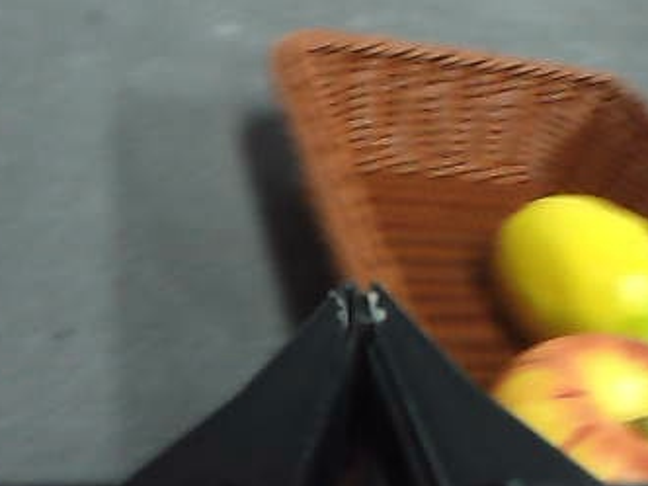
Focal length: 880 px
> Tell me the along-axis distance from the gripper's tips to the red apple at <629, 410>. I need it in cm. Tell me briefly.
I'd say 6.7 cm.
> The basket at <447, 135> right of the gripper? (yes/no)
yes
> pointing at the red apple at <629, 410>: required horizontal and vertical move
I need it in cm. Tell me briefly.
Approximately 6.7 cm to the right and 6.9 cm down.
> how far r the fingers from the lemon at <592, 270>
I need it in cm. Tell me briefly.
The gap is 19.2 cm.
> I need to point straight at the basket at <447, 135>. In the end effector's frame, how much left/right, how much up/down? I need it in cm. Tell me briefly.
Shift 4.3 cm to the right and 7.9 cm down.
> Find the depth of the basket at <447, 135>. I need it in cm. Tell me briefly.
Maybe 43.1 cm.
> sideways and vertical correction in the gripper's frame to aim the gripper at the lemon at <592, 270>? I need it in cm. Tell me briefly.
Move 8.0 cm to the right and 7.9 cm down.
